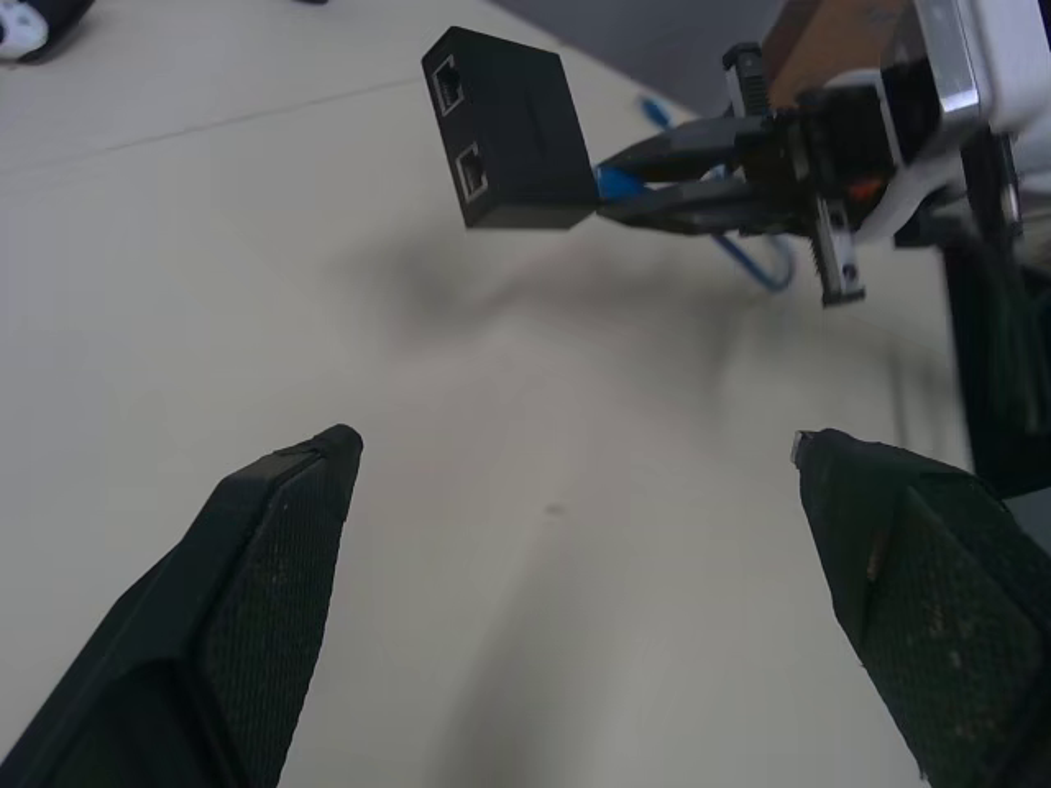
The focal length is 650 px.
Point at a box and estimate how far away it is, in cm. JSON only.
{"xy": [504, 127], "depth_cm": 19.6}
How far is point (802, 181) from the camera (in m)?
0.232
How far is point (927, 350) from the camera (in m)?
0.433
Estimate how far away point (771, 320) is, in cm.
37.5
